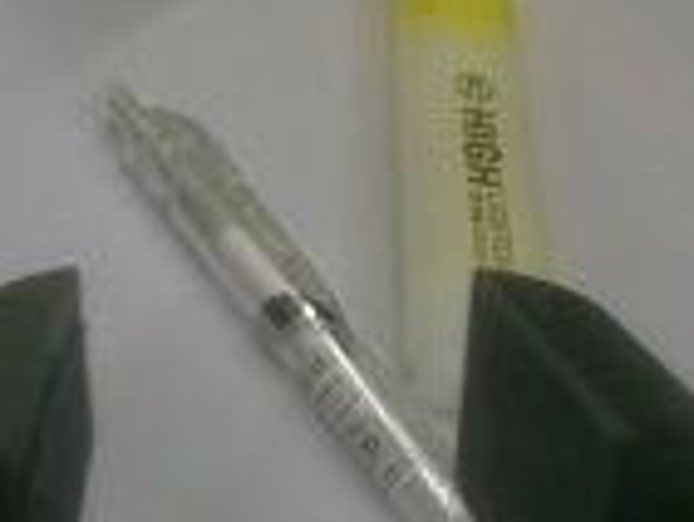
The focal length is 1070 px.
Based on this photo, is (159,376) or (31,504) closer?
(31,504)

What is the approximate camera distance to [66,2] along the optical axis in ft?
0.70

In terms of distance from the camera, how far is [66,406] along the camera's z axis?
0.288ft

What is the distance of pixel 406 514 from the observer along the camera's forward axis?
0.16m

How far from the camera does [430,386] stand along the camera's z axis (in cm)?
17.1

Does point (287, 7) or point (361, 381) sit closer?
point (361, 381)

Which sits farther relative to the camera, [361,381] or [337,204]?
[337,204]

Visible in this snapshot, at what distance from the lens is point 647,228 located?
215mm

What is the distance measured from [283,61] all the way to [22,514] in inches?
6.20

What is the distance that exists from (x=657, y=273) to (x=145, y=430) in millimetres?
102

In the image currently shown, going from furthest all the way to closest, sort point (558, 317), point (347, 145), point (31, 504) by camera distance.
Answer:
point (347, 145) > point (558, 317) > point (31, 504)

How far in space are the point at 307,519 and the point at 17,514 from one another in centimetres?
9.2

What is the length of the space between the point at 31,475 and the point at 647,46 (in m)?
0.21

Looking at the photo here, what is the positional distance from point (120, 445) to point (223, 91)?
0.08 meters

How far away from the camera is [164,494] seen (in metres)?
0.15

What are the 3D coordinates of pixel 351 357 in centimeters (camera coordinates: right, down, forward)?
(0.0, 1.5, 16.7)

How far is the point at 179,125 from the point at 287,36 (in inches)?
1.76

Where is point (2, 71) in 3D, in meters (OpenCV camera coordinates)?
(-0.065, -0.036, 0.196)

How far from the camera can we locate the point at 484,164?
19.2 cm

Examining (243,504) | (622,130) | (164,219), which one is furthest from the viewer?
(622,130)

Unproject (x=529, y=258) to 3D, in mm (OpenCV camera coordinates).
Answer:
(29, 0, 182)

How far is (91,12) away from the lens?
0.696 feet

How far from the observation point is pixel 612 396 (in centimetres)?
8.3
